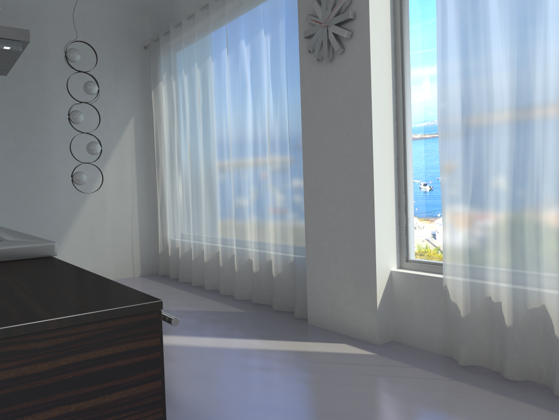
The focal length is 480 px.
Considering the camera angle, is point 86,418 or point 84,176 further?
point 84,176

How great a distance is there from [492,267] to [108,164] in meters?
5.00

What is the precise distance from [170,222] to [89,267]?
1180 millimetres

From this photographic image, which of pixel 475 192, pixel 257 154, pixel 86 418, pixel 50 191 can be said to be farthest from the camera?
pixel 50 191

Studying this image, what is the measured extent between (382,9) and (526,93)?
1.25 m

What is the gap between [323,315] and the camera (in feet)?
12.4

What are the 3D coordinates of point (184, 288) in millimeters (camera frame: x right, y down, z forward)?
(-1091, 902, 5577)

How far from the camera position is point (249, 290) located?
4.80m

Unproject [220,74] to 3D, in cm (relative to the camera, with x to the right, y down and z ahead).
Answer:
(-61, -140, 500)

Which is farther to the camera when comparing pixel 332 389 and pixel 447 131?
pixel 447 131

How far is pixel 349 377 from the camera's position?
9.16 ft

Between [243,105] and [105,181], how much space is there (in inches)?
99.2

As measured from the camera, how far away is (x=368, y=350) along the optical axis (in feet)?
10.6

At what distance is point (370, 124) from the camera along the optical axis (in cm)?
329

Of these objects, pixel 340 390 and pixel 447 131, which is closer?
pixel 340 390

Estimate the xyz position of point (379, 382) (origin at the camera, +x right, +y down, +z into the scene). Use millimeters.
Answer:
(555, 960, 2697)

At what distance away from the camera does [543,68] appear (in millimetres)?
2463

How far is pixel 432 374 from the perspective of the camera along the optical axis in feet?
9.14

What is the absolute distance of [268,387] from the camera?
8.79 feet

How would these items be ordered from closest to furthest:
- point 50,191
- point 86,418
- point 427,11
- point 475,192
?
point 86,418, point 475,192, point 427,11, point 50,191

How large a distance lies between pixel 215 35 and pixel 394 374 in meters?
3.75

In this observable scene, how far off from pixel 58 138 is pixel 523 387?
551cm

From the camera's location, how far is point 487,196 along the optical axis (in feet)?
9.01
